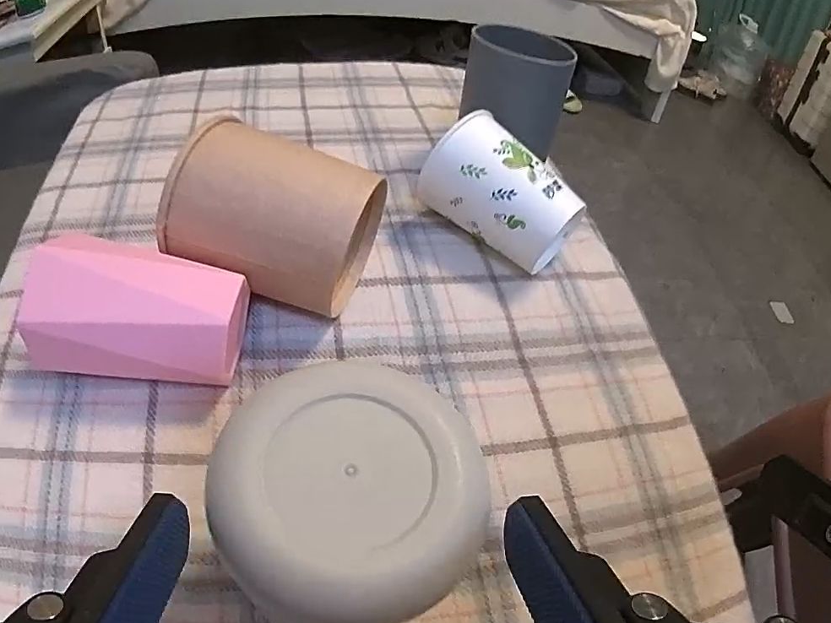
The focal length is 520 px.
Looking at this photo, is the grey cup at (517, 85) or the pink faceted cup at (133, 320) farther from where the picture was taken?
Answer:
The grey cup.
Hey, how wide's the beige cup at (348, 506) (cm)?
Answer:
6.5 centimetres.
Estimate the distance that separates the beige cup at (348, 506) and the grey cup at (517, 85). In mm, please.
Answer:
281 millimetres.
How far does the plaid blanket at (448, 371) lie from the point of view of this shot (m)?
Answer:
0.251 metres.
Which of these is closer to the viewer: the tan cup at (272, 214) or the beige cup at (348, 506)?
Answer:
The beige cup.
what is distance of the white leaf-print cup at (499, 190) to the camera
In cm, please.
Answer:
25.7 centimetres.
